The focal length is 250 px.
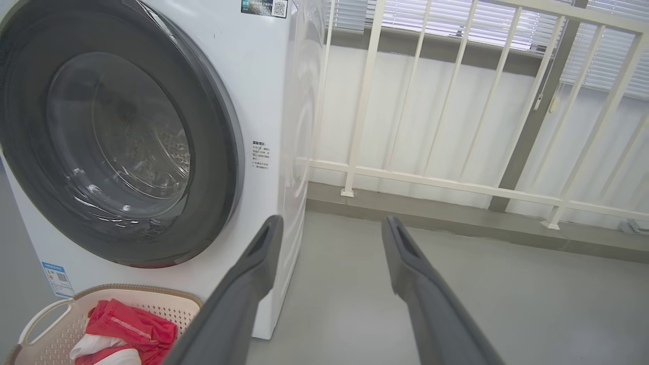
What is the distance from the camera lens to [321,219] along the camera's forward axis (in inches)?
50.80

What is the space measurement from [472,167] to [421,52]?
2.282 ft

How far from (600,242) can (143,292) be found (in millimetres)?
2023

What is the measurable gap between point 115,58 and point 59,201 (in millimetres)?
310

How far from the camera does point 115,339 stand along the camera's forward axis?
1.639 ft

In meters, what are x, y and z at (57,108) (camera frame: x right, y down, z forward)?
(-0.501, -0.176, 0.450)

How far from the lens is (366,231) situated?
4.002 feet

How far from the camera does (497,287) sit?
36.97 inches

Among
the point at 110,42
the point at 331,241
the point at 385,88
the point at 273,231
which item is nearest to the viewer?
the point at 273,231

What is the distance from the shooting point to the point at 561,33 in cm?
110.0

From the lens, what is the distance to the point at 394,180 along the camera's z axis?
1.500m

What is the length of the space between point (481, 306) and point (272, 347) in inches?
28.01

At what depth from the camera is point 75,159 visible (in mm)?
498

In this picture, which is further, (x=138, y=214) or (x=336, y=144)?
(x=336, y=144)

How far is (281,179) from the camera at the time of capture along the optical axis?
0.463m

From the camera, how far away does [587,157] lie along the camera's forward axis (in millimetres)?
1218

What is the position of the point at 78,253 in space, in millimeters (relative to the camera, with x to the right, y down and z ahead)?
(-567, 121, 562)

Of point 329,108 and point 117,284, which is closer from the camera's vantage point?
point 117,284

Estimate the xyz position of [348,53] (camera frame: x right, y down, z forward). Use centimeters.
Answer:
(13.1, -75.2, 126.4)

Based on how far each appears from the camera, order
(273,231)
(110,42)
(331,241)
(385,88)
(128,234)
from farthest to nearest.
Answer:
(385,88)
(331,241)
(128,234)
(110,42)
(273,231)

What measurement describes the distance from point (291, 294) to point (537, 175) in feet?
4.662

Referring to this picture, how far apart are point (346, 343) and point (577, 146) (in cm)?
160.3

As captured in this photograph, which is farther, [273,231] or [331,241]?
[331,241]
